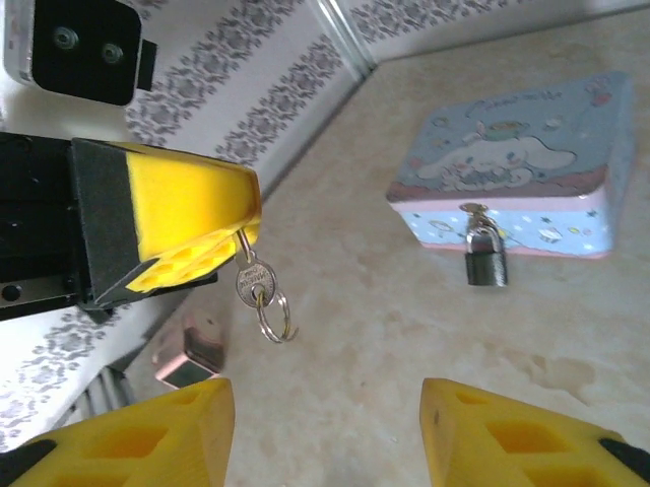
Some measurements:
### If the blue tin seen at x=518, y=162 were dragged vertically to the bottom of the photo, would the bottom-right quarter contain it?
yes

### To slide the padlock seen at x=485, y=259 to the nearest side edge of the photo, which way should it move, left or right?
right

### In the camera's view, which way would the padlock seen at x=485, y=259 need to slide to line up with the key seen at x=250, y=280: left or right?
left

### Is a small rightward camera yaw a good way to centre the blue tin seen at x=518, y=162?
yes

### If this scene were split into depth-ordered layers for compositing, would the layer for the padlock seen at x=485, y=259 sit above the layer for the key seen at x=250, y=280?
no

